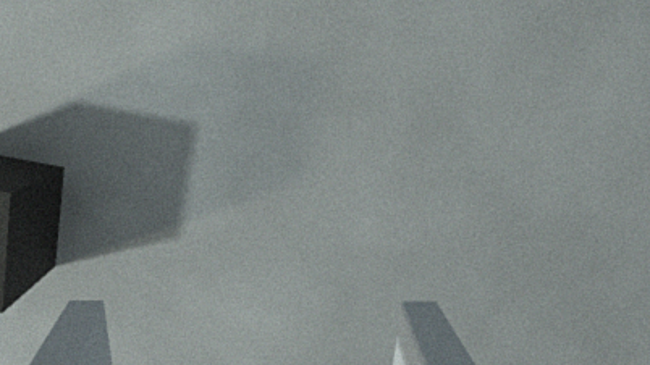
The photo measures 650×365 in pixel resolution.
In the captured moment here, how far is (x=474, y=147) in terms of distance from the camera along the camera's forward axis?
7.76 inches

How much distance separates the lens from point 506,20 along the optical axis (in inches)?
7.41

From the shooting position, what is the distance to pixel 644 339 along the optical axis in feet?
0.712

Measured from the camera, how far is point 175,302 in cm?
20.4

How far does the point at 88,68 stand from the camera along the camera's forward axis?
18.3cm

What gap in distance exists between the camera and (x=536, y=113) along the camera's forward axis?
196 millimetres

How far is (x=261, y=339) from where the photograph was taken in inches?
8.23

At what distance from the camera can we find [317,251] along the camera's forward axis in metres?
0.202

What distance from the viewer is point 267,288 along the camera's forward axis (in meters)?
0.204
